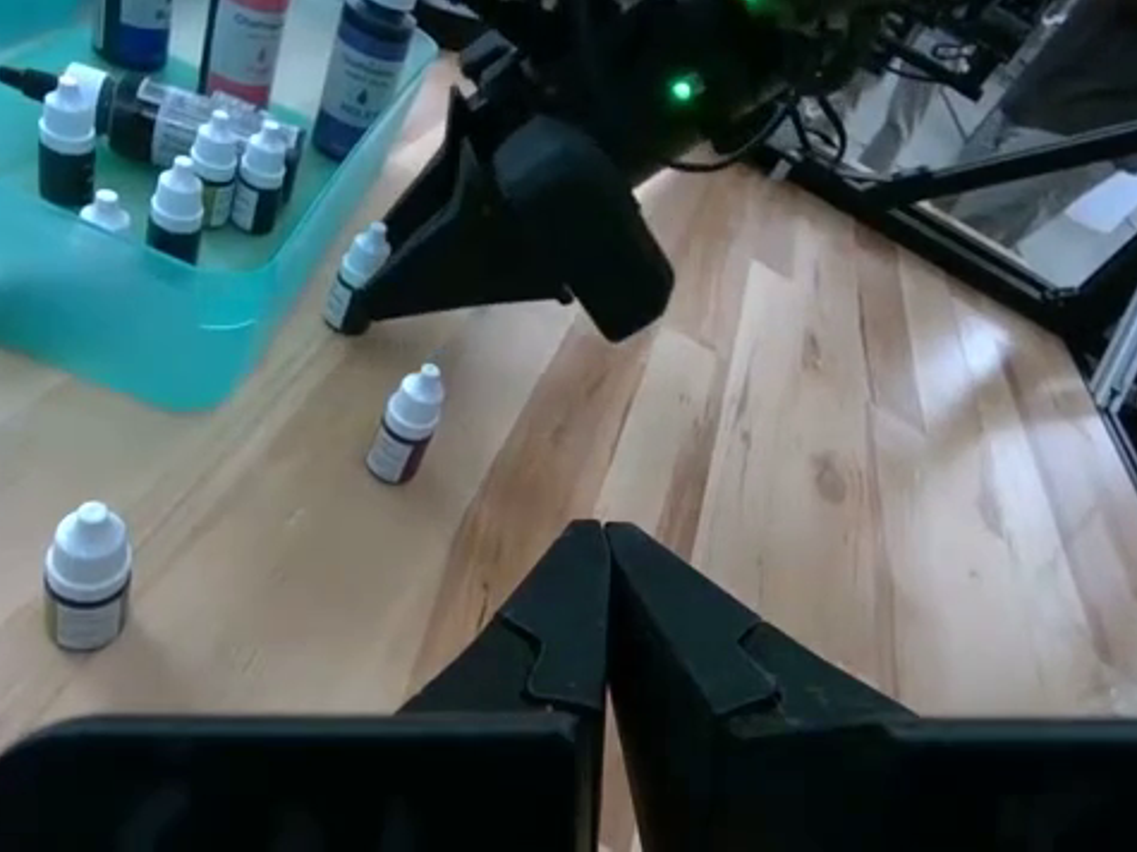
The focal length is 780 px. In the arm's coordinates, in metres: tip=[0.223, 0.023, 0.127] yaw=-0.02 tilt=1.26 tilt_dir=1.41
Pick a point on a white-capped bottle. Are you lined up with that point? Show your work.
White-capped bottle: pixel (214, 149)
Spot straight below the gripper: below the image
Offset right in the image ≈ -0.122 m
Offset up in the image ≈ 0.242 m
Image right, in the arm's axes = (cos(yaw), sin(yaw)) = (cos(-0.02), sin(-0.02)) = (1.000, -0.020)
Image up, in the arm's axes = (-sin(yaw), cos(yaw)) = (0.020, 1.000)
Move = offset right * image right + offset up * image up = -0.122 * (1.000, -0.020) + 0.242 * (0.020, 1.000) = (-0.117, 0.244) m
Goal = tip + move = (0.223, 0.023) + (-0.117, 0.244) = (0.106, 0.267) m
Distance to move = sqrt((-0.117)^2 + 0.244^2) = 0.271 m
Lined up (within 0.02 m)? 0.271 >= 0.02, so no
